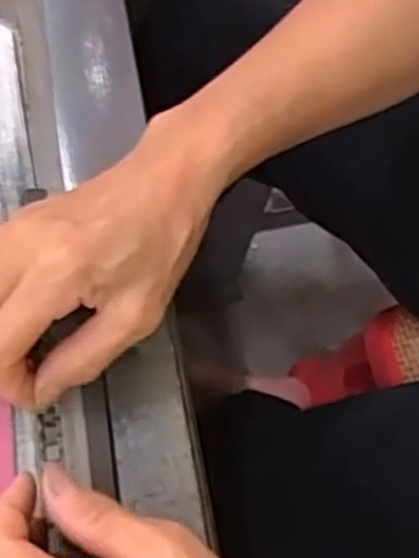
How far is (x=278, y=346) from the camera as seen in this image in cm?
112.7

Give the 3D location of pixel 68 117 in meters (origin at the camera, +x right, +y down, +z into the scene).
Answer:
(-0.078, -0.089, 0.440)

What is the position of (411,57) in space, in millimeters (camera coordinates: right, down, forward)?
(100, -110, 398)

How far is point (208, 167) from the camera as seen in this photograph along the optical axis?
35.0 cm

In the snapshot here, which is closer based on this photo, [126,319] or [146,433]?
[126,319]

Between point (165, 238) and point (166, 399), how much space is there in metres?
0.09

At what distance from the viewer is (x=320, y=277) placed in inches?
44.84

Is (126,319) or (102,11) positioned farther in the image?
(102,11)

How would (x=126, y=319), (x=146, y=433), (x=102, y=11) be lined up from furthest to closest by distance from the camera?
1. (x=102, y=11)
2. (x=146, y=433)
3. (x=126, y=319)

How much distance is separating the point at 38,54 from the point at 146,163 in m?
0.15

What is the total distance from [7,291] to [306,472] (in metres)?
0.35

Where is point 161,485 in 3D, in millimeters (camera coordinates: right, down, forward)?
(-22, 90, 382)

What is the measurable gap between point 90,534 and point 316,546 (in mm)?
306

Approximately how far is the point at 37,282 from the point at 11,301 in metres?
0.01

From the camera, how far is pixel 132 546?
1.065ft

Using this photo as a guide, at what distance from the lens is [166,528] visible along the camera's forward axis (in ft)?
1.07

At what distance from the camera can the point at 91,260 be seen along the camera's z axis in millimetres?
324

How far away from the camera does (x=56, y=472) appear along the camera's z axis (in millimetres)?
341

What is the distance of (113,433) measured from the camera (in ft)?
1.29

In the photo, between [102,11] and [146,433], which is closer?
[146,433]

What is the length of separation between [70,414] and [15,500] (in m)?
0.05

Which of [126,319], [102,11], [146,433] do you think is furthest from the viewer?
[102,11]

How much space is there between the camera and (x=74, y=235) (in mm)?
327
